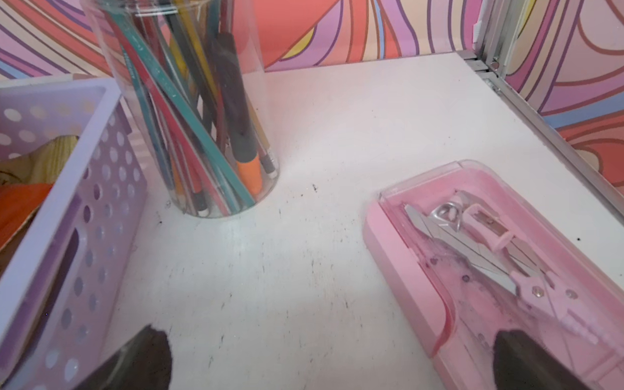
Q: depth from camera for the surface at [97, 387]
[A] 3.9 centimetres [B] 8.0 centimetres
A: B
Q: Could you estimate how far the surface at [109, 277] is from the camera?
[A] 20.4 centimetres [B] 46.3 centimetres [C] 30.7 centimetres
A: A
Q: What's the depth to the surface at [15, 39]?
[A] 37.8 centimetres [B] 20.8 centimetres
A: A
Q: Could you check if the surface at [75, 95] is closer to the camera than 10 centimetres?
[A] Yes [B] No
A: B
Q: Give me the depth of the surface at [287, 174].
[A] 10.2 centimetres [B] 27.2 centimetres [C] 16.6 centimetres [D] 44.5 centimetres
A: B
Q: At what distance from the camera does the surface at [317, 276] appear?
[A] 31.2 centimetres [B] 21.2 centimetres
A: B
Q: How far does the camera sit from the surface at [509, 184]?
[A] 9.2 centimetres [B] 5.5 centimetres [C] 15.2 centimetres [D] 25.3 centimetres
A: D
